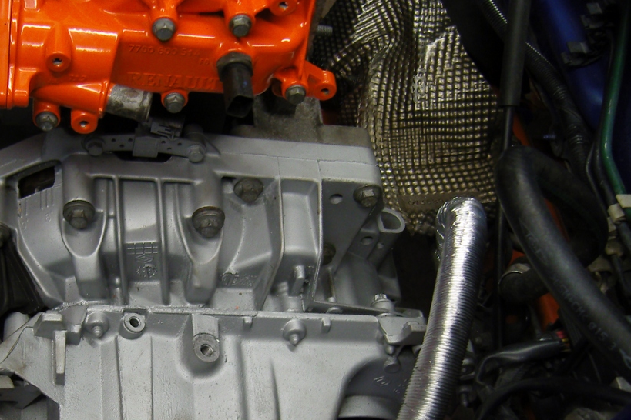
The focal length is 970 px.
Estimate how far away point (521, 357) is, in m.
0.841
